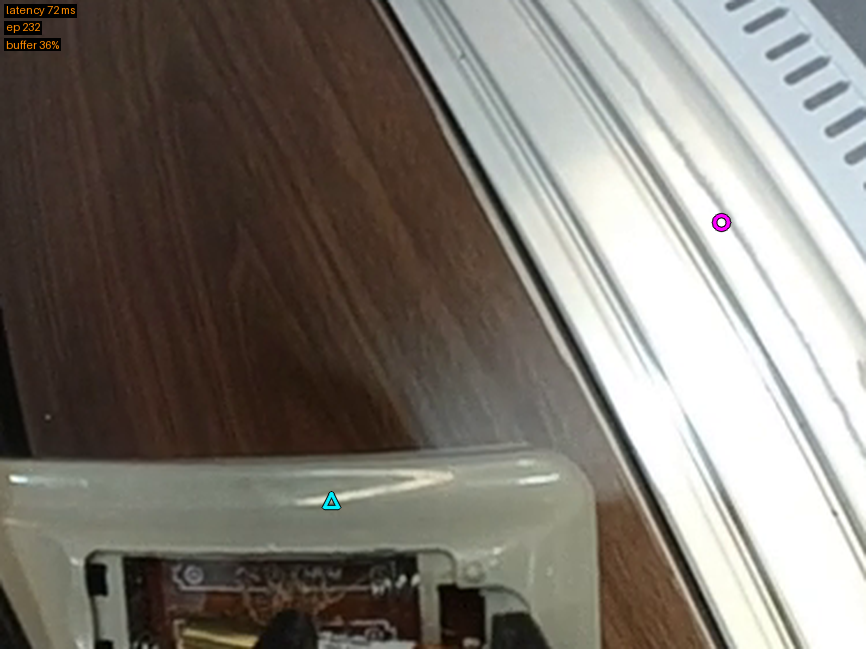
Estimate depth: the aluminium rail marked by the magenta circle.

0.222 m

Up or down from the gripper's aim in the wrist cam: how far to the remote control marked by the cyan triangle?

up by 0.009 m

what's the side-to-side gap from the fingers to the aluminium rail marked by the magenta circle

right by 0.097 m

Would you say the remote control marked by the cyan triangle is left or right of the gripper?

left

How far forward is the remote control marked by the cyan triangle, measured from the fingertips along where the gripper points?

0.019 m

